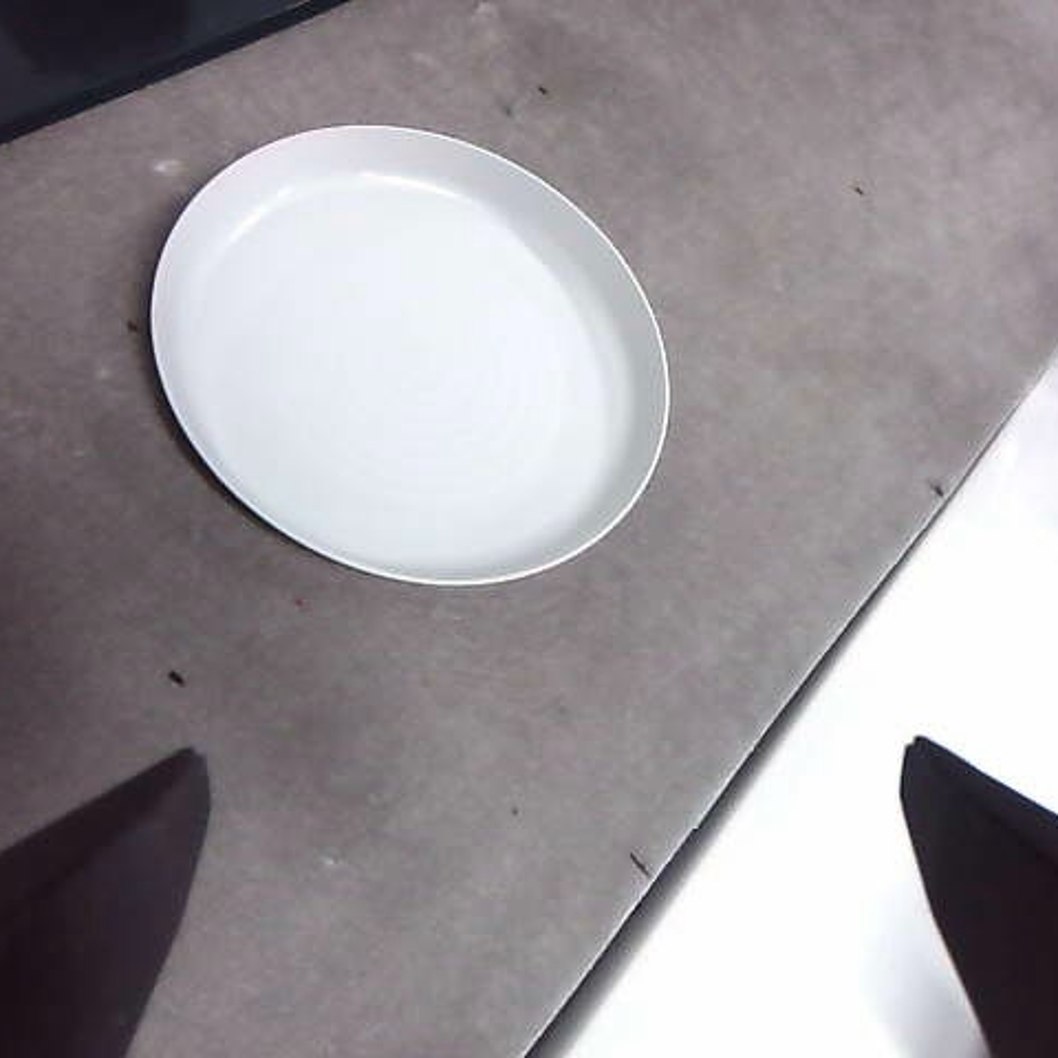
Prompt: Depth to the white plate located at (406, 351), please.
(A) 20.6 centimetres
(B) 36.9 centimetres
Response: (B) 36.9 centimetres

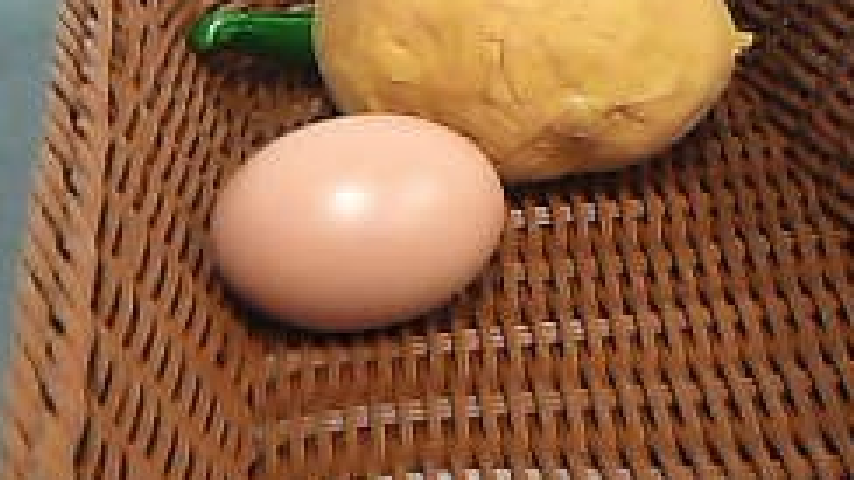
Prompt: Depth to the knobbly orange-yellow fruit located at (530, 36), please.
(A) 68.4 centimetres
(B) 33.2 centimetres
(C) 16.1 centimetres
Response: (B) 33.2 centimetres

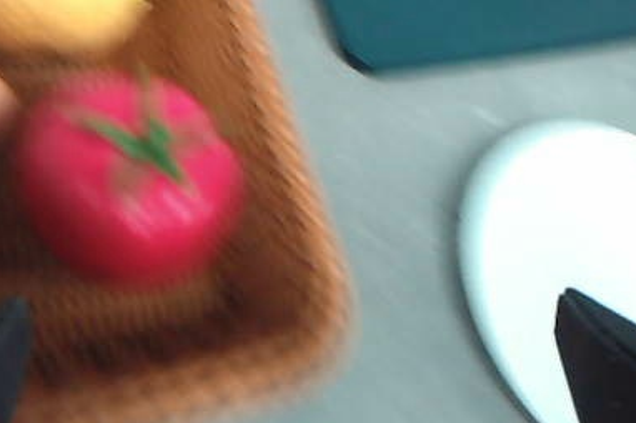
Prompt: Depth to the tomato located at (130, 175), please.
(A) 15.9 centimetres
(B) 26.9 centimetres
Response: (B) 26.9 centimetres

